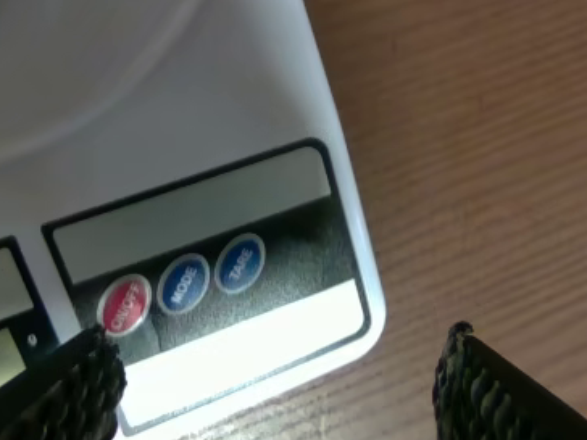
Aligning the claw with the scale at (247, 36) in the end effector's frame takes 0.007 m left and 0.049 m up.
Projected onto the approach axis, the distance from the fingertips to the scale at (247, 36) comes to 0.052 m.
